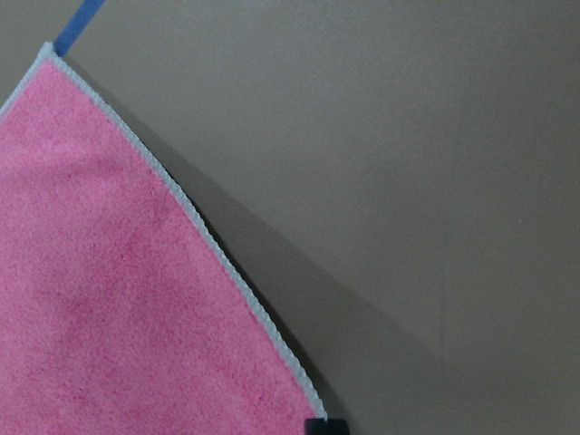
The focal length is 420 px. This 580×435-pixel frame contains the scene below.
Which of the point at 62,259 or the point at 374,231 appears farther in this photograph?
the point at 62,259

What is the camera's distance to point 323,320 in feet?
0.629

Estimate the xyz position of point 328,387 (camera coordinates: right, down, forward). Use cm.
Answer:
(1.8, 7.9, 19.2)

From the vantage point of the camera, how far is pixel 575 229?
0.164m

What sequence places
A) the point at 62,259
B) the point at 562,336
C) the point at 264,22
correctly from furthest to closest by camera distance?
the point at 62,259
the point at 264,22
the point at 562,336

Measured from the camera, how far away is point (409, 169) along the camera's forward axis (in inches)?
7.11

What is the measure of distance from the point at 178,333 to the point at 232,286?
34mm

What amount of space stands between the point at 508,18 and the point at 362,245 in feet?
0.362

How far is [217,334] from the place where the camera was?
0.193 meters

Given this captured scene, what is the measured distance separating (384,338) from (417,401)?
30 millimetres

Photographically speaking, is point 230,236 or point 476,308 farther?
point 230,236

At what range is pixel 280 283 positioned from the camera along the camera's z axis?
0.197 m

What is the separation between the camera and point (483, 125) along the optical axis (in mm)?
172

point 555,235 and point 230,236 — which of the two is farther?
point 230,236

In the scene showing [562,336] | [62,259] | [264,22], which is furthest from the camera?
[62,259]

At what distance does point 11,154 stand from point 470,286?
247 mm

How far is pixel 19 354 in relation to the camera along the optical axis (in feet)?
0.725

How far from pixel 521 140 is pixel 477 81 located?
1.19 inches

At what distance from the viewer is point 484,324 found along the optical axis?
0.174 meters

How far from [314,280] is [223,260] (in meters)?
0.044

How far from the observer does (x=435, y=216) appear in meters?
0.178

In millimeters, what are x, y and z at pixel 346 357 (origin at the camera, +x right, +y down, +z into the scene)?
(26, 64, 189)

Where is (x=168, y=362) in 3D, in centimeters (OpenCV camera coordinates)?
(-5.8, 6.9, 19.7)
